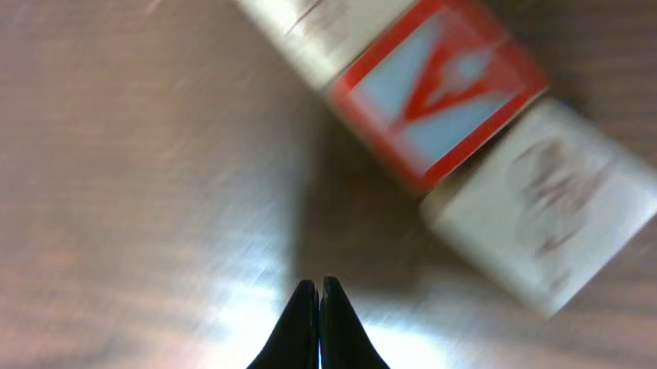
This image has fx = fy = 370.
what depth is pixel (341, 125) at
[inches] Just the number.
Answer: 4.2
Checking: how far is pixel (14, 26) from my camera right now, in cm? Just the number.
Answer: 11.8
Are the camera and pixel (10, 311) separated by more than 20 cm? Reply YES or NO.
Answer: NO
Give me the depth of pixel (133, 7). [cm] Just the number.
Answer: 11.2
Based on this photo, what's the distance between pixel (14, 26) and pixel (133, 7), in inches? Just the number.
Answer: 1.8
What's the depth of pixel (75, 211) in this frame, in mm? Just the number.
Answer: 122
